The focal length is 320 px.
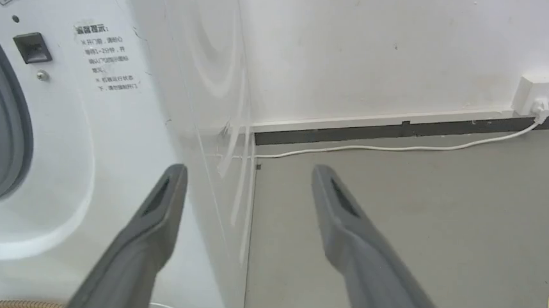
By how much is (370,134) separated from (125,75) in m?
0.744

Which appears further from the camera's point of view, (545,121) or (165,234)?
(545,121)

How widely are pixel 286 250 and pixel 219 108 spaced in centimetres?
35.0

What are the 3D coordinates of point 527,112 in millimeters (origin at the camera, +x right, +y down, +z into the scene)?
(611, -100, 808)

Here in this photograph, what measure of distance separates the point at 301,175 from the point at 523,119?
1.845ft

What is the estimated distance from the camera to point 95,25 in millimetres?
190

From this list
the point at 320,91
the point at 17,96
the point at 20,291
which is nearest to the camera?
the point at 17,96

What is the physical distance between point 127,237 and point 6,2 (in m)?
0.233

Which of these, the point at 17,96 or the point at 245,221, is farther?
the point at 245,221

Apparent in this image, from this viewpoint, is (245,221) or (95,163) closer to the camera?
(95,163)

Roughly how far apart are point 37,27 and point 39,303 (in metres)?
0.389

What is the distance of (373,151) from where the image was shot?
840 millimetres

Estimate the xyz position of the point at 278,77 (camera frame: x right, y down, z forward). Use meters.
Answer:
(0.007, -0.191, 0.783)

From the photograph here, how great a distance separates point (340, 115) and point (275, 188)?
259 mm

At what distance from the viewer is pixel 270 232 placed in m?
0.674

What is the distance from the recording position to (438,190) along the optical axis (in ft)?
2.381

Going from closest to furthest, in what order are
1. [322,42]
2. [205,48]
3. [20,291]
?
[205,48]
[20,291]
[322,42]

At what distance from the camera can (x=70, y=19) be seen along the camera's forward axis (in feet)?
0.614

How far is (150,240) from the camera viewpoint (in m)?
0.078

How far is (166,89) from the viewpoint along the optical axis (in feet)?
0.747

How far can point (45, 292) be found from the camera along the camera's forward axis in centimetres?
41.1

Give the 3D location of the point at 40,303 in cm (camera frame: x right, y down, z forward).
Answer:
(-32.6, 21.0, 39.8)

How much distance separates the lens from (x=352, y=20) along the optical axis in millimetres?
701
